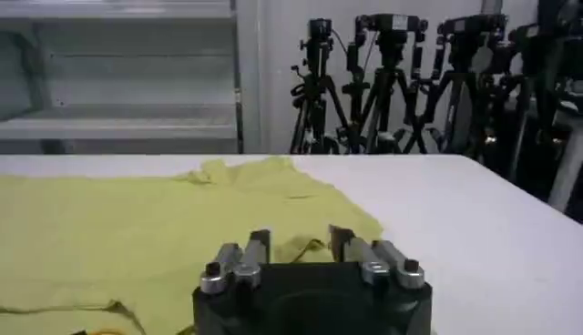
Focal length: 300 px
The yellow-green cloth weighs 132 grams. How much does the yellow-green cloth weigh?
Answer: 132 grams
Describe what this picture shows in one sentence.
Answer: A gripper is in front of a rumpled yellow-green cloth on a white table, with empty shelves and black tripods in the background.
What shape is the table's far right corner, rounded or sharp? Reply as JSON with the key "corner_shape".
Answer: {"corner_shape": "rounded"}
what is distance of the surface at (444, 249) to the camera
Answer in cm. Answer in JSON.
Answer: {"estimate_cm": 29.0}
Looking at this photo, what's the depth of the surface at (464, 232) in cm? Answer in JSON.
Answer: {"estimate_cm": 31.6}
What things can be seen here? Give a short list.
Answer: Cloth, table, gripper, tripods, shelves
Quick one: the surface at (50, 123) nearer the lens than the shirt at (137, 228)? Answer in JSON.
Answer: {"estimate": false}
Camera distance of the surface at (311, 27) in cm? Answer in JSON.
Answer: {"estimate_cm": 97.1}
